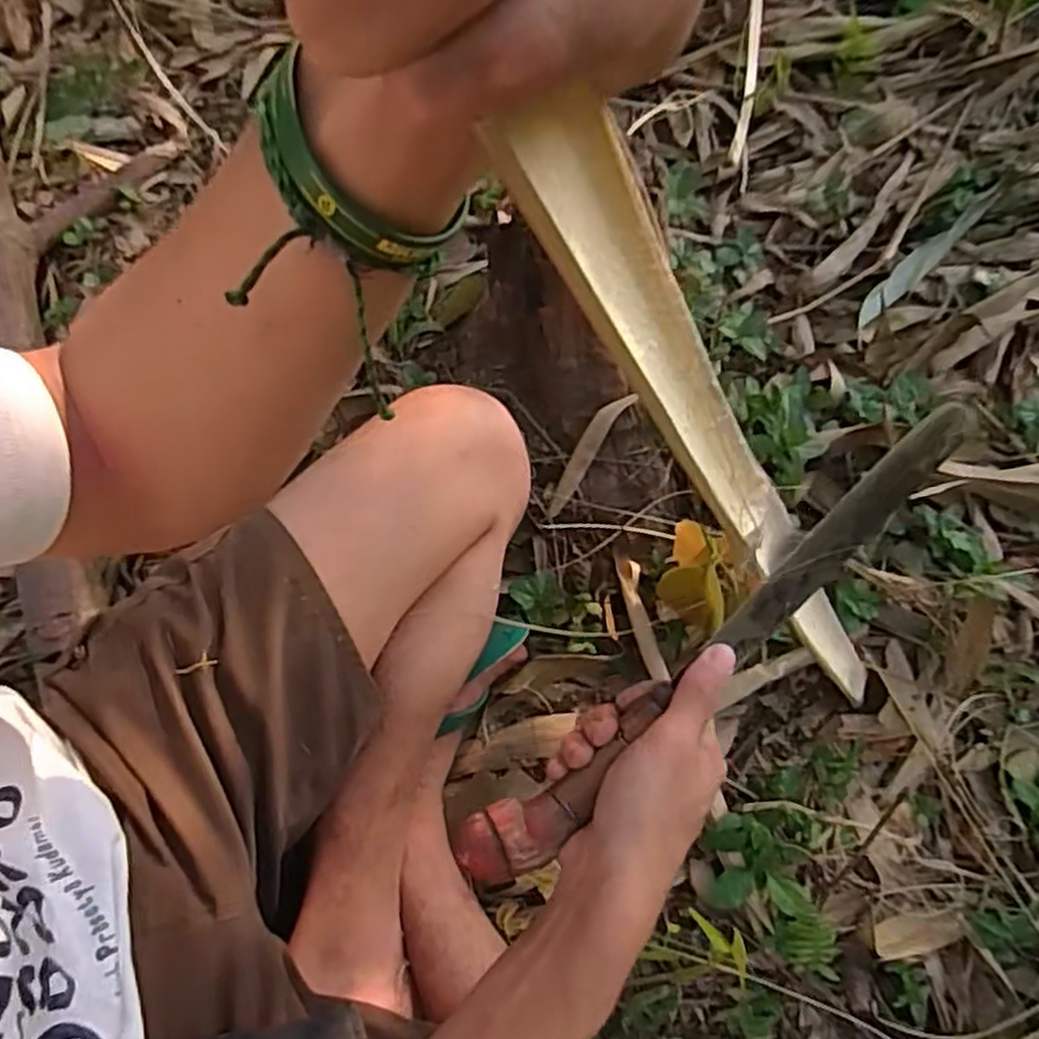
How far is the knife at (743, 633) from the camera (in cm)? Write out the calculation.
Opposite edges: (460, 864), (971, 418)
True size across the view: about 34.7 cm
Size in pixels = sqrt((971 - 460)^2 + (864 - 418)^2) = 678 px
Focal length: about 780 px
Depth = focal length * true size / size in pixels = 780 * 34.7 / 678 = 39.9 cm
